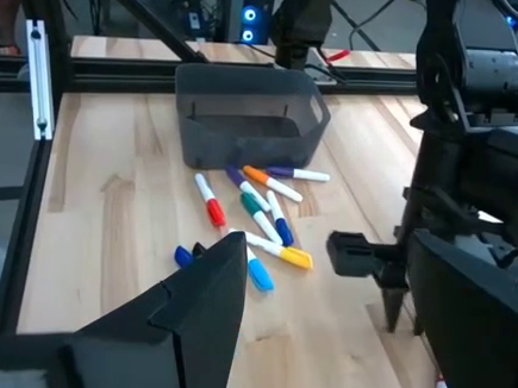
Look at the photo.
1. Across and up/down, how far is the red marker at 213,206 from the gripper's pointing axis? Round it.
left 11 cm / down 13 cm
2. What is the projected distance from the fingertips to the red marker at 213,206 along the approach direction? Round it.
32 cm
